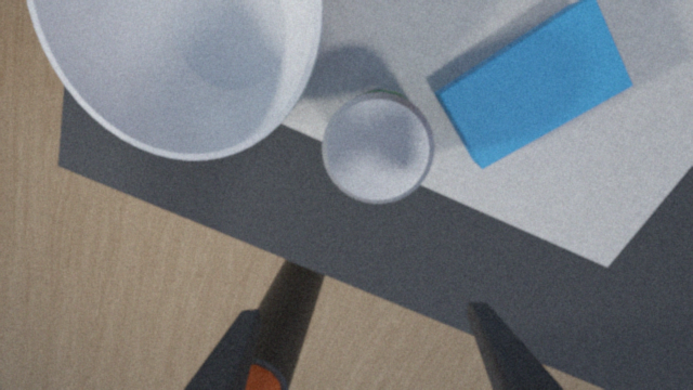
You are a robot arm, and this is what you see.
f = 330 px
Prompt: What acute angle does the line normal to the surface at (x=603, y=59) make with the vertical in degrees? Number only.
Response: 0

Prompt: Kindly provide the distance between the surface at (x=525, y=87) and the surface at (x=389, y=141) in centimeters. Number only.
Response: 13

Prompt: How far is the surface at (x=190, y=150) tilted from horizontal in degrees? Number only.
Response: 79

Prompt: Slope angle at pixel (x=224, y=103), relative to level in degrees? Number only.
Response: 52

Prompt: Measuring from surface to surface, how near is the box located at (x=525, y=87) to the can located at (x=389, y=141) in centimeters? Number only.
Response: 2

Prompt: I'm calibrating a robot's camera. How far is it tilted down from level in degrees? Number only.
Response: 70

